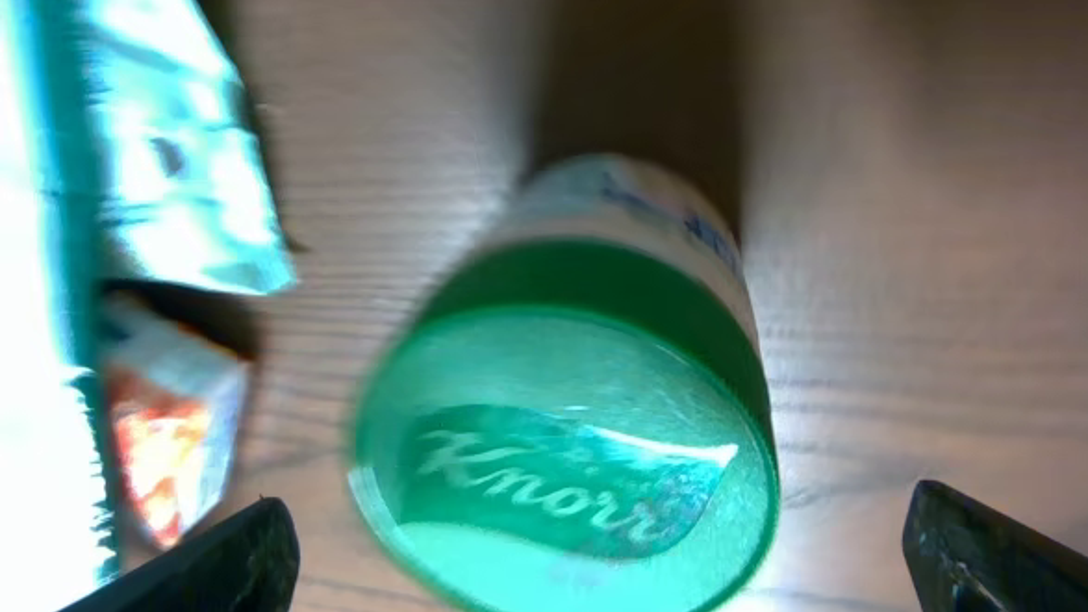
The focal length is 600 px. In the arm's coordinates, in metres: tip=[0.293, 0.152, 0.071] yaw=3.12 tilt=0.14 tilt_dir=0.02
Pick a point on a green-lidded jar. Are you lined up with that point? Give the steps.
Green-lidded jar: pixel (566, 473)
Going straight down, the gripper lands at: (586, 544)
Offset right in the image: about -0.003 m
Offset up in the image: about 0.016 m
Image right, in the arm's axes = (cos(yaw), sin(yaw)) = (cos(3.12), sin(3.12)) = (-1.000, 0.022)
Image up, in the arm's axes = (-sin(yaw), cos(yaw)) = (-0.022, -1.000)
Move = offset right * image right + offset up * image up = -0.003 * (-1.000, 0.022) + 0.016 * (-0.022, -1.000) = (0.003, -0.016) m
New position = tip + move = (0.293, 0.152) + (0.003, -0.016) = (0.296, 0.136) m
Distance to move = sqrt(0.003^2 + (-0.016)^2) = 0.016 m
Lined up (within 0.02 m)? 0.016 < 0.02, so yes
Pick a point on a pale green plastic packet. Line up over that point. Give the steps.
Pale green plastic packet: pixel (188, 212)
Going straight down, the gripper lands at: (586, 544)
Offset right in the image: about -0.112 m
Offset up in the image: about 0.034 m
Image right, in the arm's axes = (cos(yaw), sin(yaw)) = (cos(3.12), sin(3.12)) = (-1.000, 0.022)
Image up, in the arm's axes = (-sin(yaw), cos(yaw)) = (-0.022, -1.000)
Move = offset right * image right + offset up * image up = -0.112 * (-1.000, 0.022) + 0.034 * (-0.022, -1.000) = (0.111, -0.036) m
New position = tip + move = (0.293, 0.152) + (0.111, -0.036) = (0.404, 0.116) m
Distance to move = sqrt(0.111^2 + (-0.036)^2) = 0.117 m
Lined up before the move (within 0.02 m)? 0.117 >= 0.02, so no
